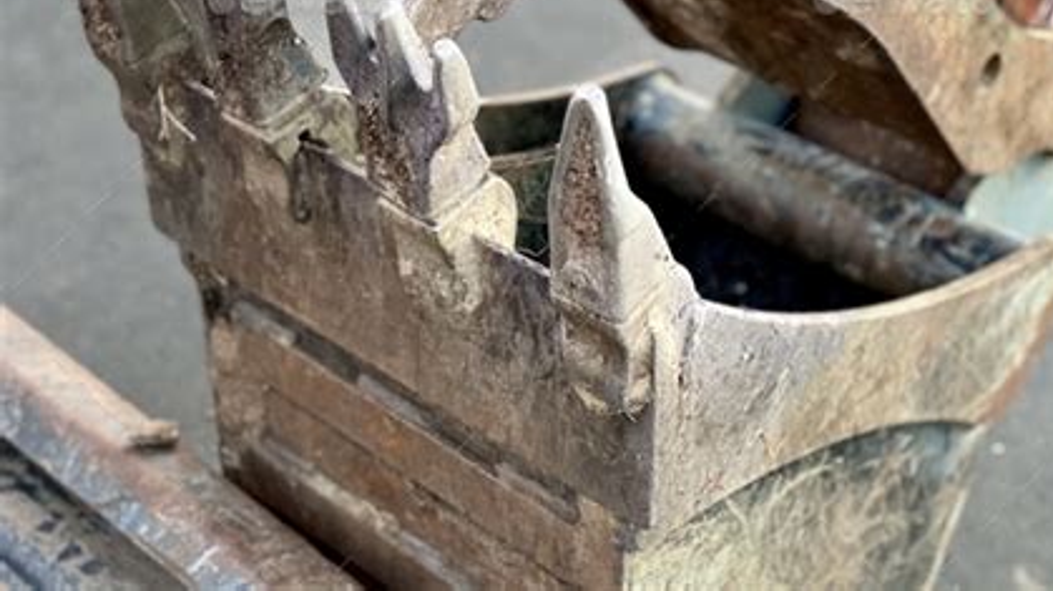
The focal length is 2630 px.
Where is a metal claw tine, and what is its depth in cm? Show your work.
Pixel: (601, 220)
Edges: (576, 91), (624, 320)
Span in the image = sqrt((624 - 576)^2 + (320 - 91)^2) = 234 px
Real span ≈ 12.5 cm
Depth = focal length * real span / span in the image = 2630 * 12.5 / 234 = 140.5 cm
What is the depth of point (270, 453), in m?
1.80
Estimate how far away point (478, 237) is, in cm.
150.4
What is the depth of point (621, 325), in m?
1.43
